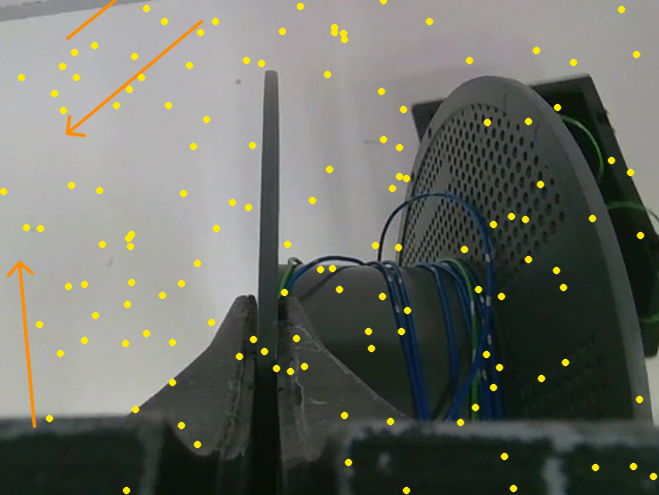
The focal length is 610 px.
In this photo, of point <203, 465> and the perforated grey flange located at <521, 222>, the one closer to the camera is point <203, 465>.
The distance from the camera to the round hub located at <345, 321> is 17.2cm.
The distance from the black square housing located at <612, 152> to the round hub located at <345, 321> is 29.0cm.
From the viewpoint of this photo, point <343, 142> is 48.7cm away.
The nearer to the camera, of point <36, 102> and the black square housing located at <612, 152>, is the black square housing located at <612, 152>.
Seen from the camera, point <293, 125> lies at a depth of 49.3cm.
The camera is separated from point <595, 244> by 12.8cm.
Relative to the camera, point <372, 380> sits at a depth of 16.6cm.
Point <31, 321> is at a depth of 43.3cm.
